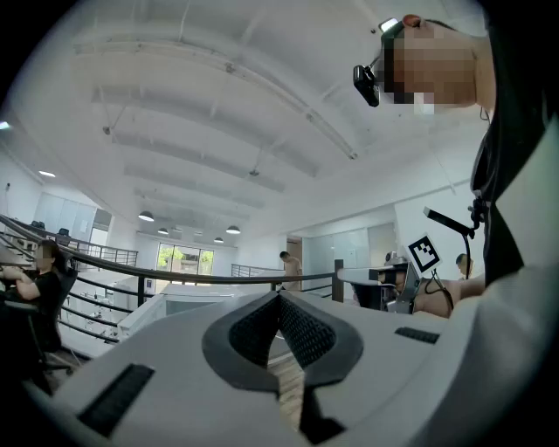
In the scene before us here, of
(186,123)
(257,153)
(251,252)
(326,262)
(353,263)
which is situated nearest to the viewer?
(186,123)

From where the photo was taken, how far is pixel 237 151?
10.052ft

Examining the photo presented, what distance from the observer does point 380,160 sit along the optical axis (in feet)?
7.057

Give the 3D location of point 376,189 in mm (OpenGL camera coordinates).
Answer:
(1896, 655, -2157)

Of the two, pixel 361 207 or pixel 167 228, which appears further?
pixel 167 228

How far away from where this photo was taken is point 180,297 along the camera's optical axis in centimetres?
50.3

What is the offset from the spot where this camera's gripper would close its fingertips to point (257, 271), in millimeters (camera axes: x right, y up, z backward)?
(-899, -1984, -5237)

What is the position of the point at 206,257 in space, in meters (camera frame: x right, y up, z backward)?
(-3.571, -1.662, -6.001)

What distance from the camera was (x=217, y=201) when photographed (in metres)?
5.209

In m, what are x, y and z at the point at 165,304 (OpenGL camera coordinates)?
(-0.529, -0.378, -0.448)

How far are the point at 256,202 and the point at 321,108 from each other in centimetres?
418.1

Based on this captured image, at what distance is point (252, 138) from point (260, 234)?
353.4cm

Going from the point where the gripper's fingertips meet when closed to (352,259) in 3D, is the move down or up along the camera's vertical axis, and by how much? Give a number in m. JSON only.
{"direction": "down", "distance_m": 1.171}

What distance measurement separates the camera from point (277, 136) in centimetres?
252.9

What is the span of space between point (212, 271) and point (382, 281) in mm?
7070

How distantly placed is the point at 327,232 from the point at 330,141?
3428mm

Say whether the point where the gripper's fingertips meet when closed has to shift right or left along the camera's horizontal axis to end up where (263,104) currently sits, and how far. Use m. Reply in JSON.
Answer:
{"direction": "left", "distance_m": 0.272}

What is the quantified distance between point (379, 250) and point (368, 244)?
0.416 metres

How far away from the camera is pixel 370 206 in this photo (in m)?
2.206

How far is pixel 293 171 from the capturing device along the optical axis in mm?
3706

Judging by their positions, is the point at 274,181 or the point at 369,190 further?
the point at 274,181

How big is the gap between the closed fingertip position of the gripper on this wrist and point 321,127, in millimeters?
2657

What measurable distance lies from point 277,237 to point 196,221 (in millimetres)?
4338

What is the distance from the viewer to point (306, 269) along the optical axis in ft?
17.481

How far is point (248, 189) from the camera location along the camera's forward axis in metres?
4.661

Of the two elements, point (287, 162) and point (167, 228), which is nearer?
point (287, 162)

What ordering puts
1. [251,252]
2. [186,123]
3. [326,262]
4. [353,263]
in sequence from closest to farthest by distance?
[186,123], [353,263], [326,262], [251,252]
